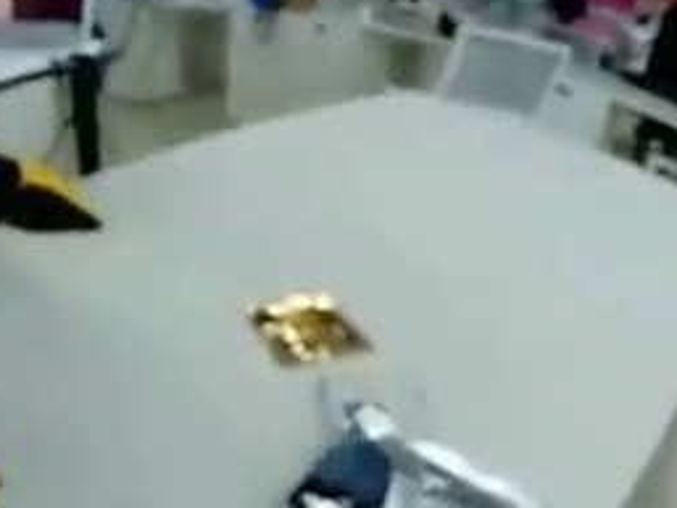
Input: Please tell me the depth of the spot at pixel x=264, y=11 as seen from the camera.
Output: About 2.791 metres.
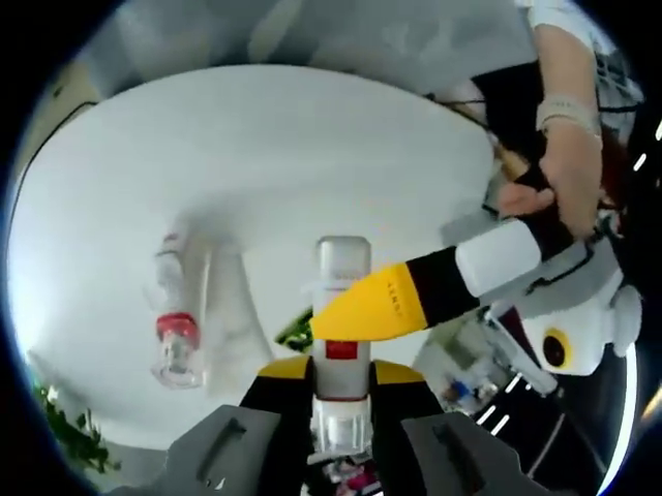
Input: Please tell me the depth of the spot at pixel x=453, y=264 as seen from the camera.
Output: About 0.070 metres.
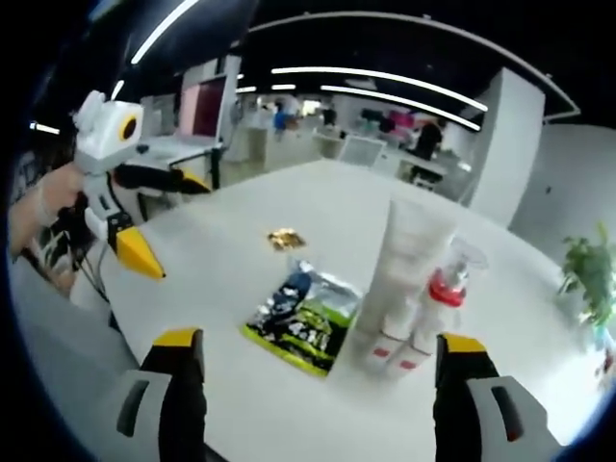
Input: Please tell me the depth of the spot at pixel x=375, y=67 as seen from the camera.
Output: About 2.948 metres.
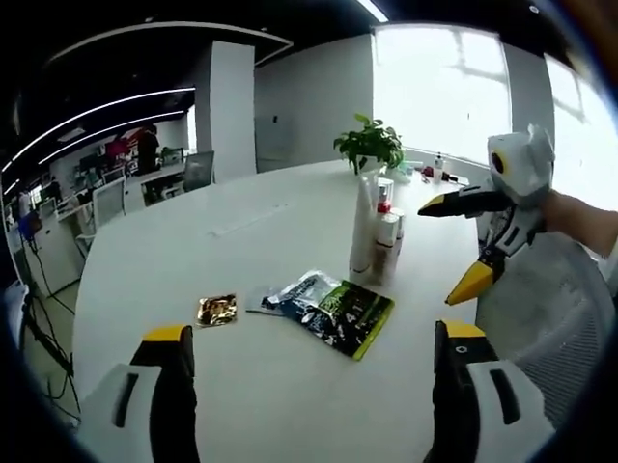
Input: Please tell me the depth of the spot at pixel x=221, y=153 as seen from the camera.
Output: About 2.601 metres.
